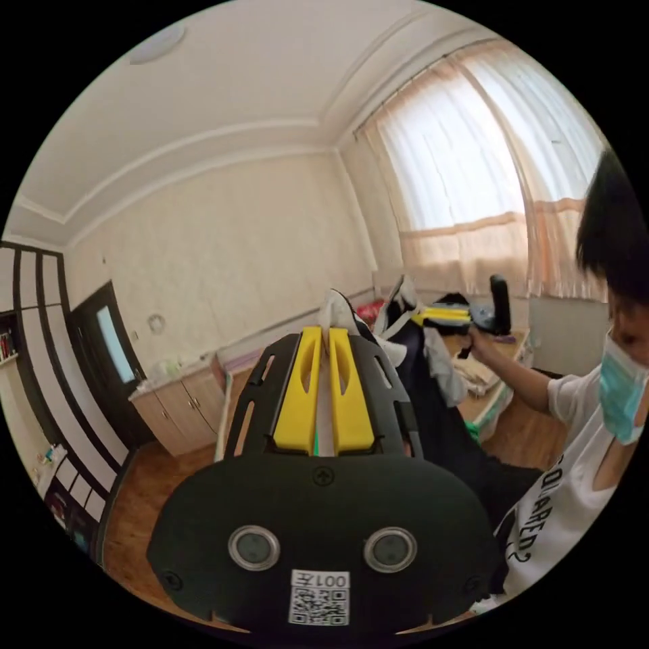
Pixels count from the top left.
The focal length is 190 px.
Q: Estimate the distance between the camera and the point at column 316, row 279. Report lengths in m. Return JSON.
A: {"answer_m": 2.37}
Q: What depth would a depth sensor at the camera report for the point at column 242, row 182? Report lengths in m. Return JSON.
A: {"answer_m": 1.73}
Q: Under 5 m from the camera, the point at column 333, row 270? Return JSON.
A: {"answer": true}
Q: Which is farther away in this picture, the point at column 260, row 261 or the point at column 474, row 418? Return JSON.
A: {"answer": "point at column 260, row 261"}
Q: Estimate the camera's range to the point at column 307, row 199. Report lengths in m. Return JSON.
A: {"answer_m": 2.10}
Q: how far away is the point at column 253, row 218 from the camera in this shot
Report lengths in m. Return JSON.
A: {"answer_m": 1.90}
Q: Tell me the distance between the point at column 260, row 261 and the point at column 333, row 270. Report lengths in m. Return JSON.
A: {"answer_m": 0.95}
